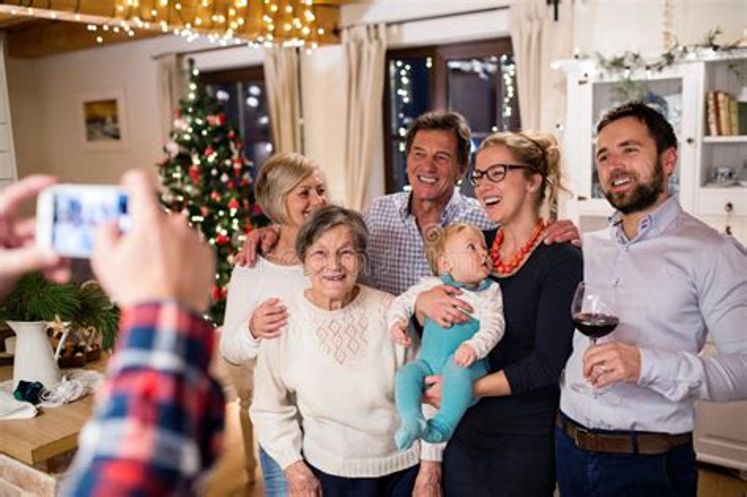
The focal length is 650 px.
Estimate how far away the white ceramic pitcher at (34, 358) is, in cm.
237.9
